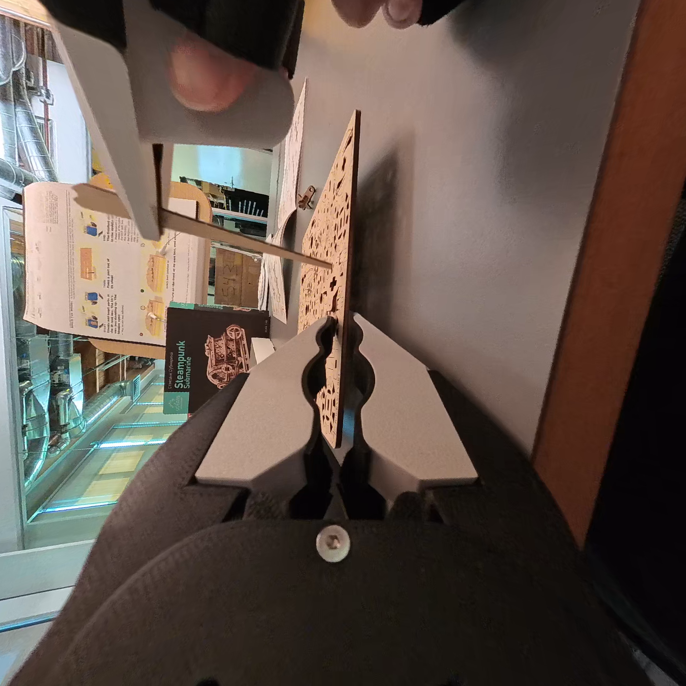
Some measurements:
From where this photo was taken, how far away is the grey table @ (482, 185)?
The grey table @ (482, 185) sits about 9.0 centimeters away.

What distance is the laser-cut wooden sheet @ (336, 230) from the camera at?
16.4 centimeters or so.

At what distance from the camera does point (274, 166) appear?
Roughly 64.8 centimeters.

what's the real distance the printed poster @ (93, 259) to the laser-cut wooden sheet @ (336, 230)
Close to 62.2 centimeters.

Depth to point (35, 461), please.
It's 305.6 centimeters away.

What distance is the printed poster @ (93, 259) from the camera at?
It's 55.2 centimeters away.

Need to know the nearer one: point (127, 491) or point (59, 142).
I'd say point (127, 491).

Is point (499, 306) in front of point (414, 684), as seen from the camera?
No

